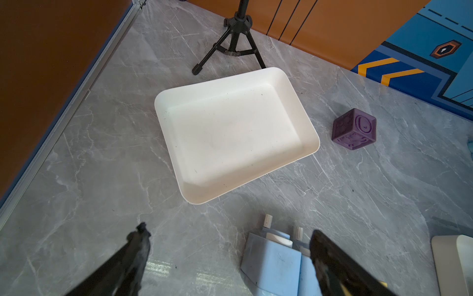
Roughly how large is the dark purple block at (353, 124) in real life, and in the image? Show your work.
Physical size ≈ 8.6 cm
Edges: (353, 149), (354, 108)
Size in the image = sqrt((354 - 353)^2 + (149 - 108)^2) = 41 px
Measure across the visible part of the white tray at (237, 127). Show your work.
Physical size ≈ 19.3 cm
Edges: (211, 80), (255, 178)
Size in the image = sqrt((255 - 211)^2 + (178 - 80)^2) = 107 px
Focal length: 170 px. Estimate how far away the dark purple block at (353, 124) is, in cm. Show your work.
Distance from the camera = focal length * physical size / size in the image = 170 * 8.6 / 41 = 35.7 cm
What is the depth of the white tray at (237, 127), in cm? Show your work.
Distance from the camera = focal length * physical size / size in the image = 170 * 19.3 / 107 = 30.7 cm
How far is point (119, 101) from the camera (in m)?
0.303
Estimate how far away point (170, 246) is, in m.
0.251
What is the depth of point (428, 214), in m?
0.376
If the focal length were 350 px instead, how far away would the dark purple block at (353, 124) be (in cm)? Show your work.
Distance from the camera = focal length * physical size / size in the image = 350 * 8.6 / 41 = 73.4 cm
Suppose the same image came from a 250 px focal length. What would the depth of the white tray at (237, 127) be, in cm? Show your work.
Distance from the camera = focal length * physical size / size in the image = 250 * 19.3 / 107 = 45.1 cm
